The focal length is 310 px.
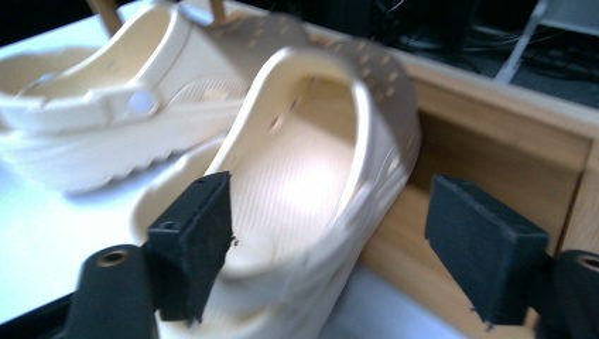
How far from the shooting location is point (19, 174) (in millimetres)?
262

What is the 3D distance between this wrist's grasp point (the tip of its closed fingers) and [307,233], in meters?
0.10

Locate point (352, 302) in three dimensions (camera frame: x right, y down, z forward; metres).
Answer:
(0.032, 0.079, 0.181)

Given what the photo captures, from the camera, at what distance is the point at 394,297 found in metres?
0.18

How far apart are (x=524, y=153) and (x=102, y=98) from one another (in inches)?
12.60

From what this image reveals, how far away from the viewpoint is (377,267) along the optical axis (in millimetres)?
188

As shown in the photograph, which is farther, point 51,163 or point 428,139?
point 428,139

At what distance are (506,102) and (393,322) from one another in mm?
238

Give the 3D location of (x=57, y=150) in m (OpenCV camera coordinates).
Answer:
(-0.168, -0.013, 0.212)

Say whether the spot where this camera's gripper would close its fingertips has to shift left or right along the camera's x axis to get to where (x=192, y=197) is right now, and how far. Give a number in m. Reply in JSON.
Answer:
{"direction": "left", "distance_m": 0.037}

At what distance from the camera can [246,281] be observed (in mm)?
106

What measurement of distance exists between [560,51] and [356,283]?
87.79 inches

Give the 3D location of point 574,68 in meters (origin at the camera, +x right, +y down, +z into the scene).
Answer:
(1.500, -0.549, 1.663)

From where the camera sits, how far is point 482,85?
0.31m

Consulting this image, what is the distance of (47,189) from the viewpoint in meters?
0.25

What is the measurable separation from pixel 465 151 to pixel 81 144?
294 millimetres

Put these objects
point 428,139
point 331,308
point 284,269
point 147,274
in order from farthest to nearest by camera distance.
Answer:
point 428,139, point 331,308, point 284,269, point 147,274

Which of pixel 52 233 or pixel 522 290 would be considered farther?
pixel 52 233

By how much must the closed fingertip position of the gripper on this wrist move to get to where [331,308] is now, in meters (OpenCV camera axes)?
(0.009, 0.072, 0.060)

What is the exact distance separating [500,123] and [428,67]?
0.345 feet

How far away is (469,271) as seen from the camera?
0.08 metres

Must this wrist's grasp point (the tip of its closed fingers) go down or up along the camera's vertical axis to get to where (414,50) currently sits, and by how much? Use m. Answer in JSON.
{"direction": "up", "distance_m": 0.720}

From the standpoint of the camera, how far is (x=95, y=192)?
0.804 feet

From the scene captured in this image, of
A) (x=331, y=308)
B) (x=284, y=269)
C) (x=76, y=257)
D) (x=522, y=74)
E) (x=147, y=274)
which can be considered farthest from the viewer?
(x=522, y=74)

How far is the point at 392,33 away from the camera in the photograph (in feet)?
5.98

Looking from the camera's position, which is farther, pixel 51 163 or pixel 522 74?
pixel 522 74
